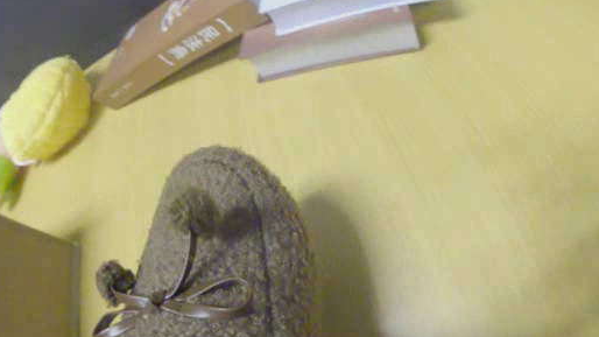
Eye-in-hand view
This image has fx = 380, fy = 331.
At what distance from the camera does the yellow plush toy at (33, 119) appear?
0.434 meters

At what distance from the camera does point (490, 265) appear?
0.224 meters

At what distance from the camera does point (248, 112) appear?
0.373 meters

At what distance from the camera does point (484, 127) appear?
0.274 meters

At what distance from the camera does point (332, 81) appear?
0.353 meters

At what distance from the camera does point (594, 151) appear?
0.230 meters

